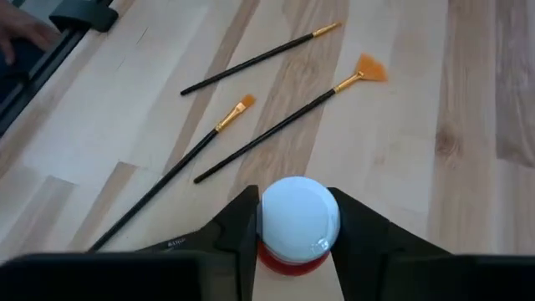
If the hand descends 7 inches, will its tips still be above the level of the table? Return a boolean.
False.
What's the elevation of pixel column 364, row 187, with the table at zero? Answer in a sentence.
Relative to the table, the height of pixel column 364, row 187 is 0.0 inches.
